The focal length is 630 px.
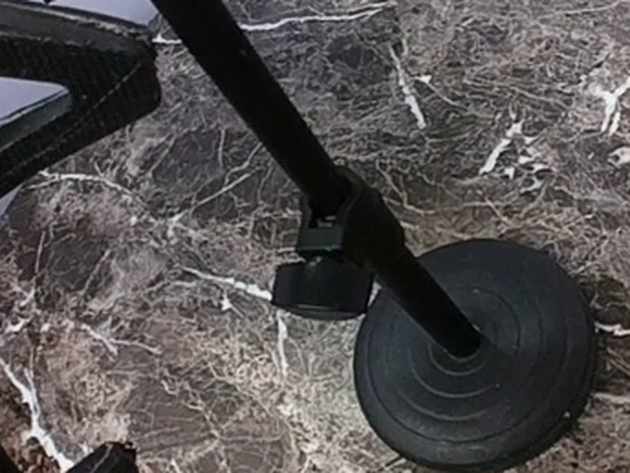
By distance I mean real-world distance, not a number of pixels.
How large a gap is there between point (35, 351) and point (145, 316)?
0.109 meters

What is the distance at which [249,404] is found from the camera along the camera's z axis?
0.328 m

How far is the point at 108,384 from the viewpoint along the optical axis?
0.381m

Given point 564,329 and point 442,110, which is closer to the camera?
point 564,329

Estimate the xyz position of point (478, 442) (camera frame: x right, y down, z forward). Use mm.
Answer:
(66, 87, 247)

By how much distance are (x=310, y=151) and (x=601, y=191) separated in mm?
202

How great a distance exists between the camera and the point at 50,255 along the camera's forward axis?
1.574ft

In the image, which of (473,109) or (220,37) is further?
(473,109)

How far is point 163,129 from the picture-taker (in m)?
0.493

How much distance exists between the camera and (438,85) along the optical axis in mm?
383

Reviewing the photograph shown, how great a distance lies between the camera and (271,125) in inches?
5.72

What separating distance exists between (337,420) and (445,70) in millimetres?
227

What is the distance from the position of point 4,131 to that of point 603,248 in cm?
26.1

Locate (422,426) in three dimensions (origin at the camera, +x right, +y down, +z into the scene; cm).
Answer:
(4.5, 8.3, 26.2)

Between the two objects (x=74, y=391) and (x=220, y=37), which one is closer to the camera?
(x=220, y=37)

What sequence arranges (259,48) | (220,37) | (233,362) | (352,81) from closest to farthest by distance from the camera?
1. (220,37)
2. (233,362)
3. (352,81)
4. (259,48)

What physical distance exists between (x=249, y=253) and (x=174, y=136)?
0.492 feet

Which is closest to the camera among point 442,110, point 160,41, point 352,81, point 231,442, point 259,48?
point 231,442

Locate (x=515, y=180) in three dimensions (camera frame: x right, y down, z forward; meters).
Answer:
(0.107, -0.029, 0.323)

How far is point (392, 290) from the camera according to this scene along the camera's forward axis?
213 mm

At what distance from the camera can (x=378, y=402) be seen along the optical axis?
0.278 m

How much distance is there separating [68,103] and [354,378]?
21.6 cm

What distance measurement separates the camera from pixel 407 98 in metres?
0.390
